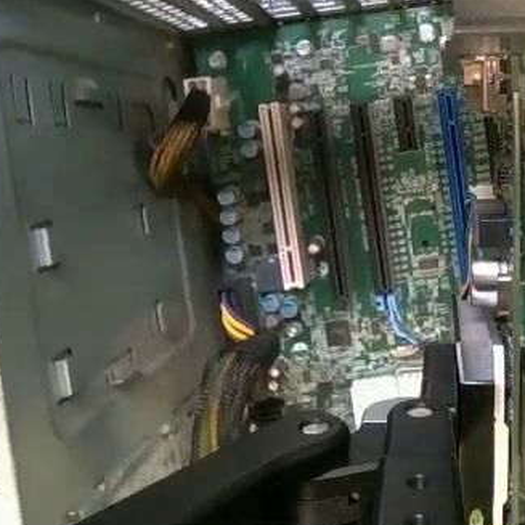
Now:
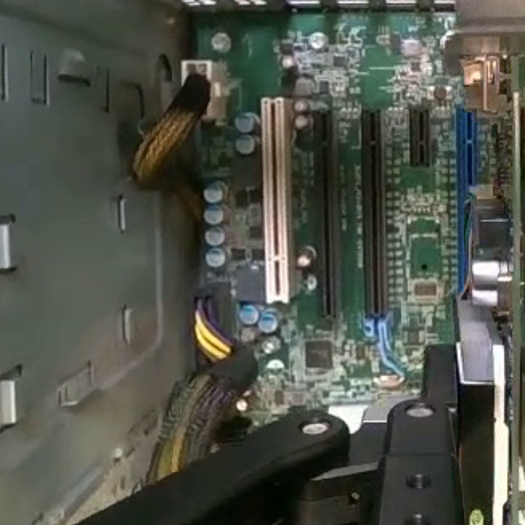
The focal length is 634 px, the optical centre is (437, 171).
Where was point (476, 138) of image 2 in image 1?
[458, 119]
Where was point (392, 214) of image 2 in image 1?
[390, 198]
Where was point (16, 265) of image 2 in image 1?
[58, 262]
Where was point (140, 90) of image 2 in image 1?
[149, 110]
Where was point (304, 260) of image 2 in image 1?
[314, 248]
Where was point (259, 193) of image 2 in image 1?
[267, 192]
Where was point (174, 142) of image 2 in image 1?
[181, 150]
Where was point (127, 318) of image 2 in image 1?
[160, 311]
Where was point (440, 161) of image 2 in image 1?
[428, 144]
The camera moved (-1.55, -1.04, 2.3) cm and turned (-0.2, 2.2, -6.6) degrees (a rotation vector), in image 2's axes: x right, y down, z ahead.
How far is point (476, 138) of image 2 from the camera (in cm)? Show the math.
Same point in image 1: (458, 119)
Lens distortion: small
With the camera's turn undone = (458, 119) rotated by (0.2, -2.2, 6.6) degrees = (440, 118)
Shift in x = 440 − 476 = -36 px
Pixels from centre = 440 − 437 = 3 px
Depth = (focal length × move right − pixels from centre × move ahead) ÷ shift = (634 × (-1.55) − 3 × 2.3) ÷ (-36) = (-982.7 − 6.9) ÷ (-36) = -989.6 ÷ (-36) = 27.5 cm
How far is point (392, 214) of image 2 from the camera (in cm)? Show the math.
Same point in image 1: (390, 198)
Lens distortion: small
With the camera's turn undone = (390, 198) rotated by (0.2, -2.2, 6.6) degrees = (363, 189)
Shift in x = 363 − 392 = -29 px
Pixels from centre = 363 − 437 = -74 px
Depth = (focal length × move right − pixels from centre × move ahead) ÷ shift = (634 × (-1.55) − (-74) × 2.3) ÷ (-29) = (-982.7 − (-170.2)) ÷ (-29) = -812.5 ÷ (-29) = 28.0 cm
